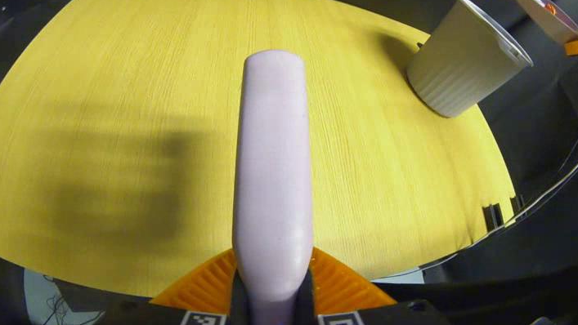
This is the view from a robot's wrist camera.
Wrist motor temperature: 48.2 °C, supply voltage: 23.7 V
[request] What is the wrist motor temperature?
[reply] The wrist motor temperature is 48.2 °C.
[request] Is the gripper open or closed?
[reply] Closed around a handle
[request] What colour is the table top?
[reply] Yellow
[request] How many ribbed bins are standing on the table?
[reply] There is one ribbed bin on the table.
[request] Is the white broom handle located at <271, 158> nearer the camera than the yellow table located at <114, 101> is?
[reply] Yes.
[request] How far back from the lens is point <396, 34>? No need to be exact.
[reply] 25 inches.
